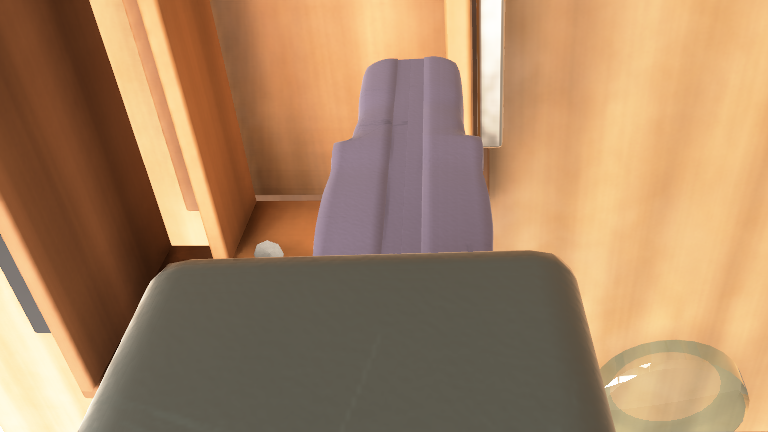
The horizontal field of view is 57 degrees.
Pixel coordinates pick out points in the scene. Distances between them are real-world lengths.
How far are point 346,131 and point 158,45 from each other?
11.4 cm

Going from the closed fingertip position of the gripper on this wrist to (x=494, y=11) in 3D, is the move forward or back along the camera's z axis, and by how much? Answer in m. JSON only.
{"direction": "forward", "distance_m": 0.109}

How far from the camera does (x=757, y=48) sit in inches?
13.40

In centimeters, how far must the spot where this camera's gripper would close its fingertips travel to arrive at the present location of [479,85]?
13.5

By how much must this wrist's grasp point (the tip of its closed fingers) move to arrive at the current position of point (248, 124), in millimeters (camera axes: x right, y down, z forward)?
(-76, -17, 195)

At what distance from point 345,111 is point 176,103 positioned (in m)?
0.094

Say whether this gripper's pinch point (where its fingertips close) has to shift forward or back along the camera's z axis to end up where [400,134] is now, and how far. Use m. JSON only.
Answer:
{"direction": "back", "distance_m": 0.034}

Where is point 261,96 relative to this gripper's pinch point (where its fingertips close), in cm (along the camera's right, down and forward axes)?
(-6.7, -3.0, 18.4)

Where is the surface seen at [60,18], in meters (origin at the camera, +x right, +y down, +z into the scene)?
(-0.130, -0.079, 0.285)

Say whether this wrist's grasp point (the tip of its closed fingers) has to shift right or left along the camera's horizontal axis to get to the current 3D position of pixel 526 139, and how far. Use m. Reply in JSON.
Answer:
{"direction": "right", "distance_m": 0.070}

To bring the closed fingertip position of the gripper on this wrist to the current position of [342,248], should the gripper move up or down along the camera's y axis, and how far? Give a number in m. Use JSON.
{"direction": "down", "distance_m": 0.034}

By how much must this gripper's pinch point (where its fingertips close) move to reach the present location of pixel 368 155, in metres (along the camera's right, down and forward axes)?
(-0.010, 0.018, -0.041)

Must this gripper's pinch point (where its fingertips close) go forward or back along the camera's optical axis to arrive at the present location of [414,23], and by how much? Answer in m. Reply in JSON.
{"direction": "forward", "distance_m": 0.154}

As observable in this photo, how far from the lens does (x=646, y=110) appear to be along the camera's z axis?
366mm

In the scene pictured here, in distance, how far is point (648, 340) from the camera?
463 millimetres

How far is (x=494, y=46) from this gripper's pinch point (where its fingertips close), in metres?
0.129

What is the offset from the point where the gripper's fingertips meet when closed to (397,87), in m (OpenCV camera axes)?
(-0.004, 0.002, -0.017)

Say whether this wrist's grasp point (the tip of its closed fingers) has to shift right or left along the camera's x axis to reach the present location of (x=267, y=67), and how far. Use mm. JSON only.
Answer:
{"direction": "left", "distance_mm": 63}

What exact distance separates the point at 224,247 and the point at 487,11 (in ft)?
0.509

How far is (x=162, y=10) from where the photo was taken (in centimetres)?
26.1
